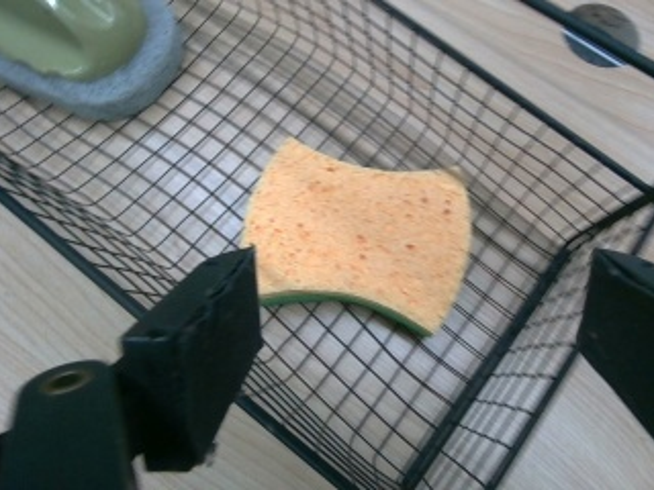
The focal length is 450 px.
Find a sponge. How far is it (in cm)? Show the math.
Location: (358, 231)
Opposite edges: (248, 215), (467, 259)
Size in pixels = sqrt((467 - 248)**2 + (259 - 215)**2) = 223 px
Physical size ~ 10.5 cm
Depth = focal length * physical size / size in pixels = 450 * 10.5 / 223 = 21.2 cm
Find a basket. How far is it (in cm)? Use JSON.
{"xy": [407, 413], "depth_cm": 20.1}
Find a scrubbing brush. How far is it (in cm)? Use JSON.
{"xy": [103, 96], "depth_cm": 21.8}
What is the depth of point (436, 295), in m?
0.203
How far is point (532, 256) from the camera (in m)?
0.228
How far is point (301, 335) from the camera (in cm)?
20.8
